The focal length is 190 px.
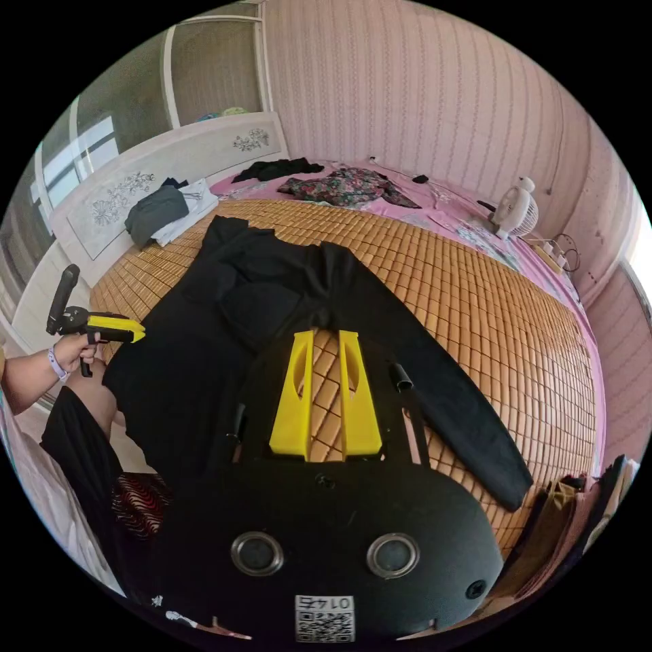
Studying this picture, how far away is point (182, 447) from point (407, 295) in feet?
1.533

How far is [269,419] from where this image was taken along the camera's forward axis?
66mm

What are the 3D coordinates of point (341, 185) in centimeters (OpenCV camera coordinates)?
(5.5, -55.5, 59.4)

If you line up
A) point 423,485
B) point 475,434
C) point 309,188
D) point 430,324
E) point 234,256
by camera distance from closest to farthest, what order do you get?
1. point 423,485
2. point 475,434
3. point 430,324
4. point 234,256
5. point 309,188

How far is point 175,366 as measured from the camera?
0.874 feet

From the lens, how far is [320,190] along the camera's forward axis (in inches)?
23.88

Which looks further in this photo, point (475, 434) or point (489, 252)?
point (489, 252)

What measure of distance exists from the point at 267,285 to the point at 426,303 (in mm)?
310

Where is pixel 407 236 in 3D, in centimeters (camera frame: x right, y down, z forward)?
(23.4, -27.8, 48.2)

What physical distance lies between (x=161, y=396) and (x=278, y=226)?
535mm

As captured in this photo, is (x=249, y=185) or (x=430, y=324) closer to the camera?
(x=430, y=324)

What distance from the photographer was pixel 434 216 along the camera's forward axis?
1.929ft

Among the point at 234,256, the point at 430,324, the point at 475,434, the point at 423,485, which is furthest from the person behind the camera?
the point at 234,256

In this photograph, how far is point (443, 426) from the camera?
20.9 cm

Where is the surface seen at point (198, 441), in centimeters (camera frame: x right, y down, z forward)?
(-18.3, 15.5, 21.1)

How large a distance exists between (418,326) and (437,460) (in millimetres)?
210

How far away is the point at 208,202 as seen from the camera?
25.68 inches

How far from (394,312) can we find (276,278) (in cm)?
24.2

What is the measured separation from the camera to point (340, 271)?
1.231ft

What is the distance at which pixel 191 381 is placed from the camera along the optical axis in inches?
10.07

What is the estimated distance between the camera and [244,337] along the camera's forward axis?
0.975ft

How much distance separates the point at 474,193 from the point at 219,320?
1790mm

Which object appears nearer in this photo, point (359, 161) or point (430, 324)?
point (430, 324)
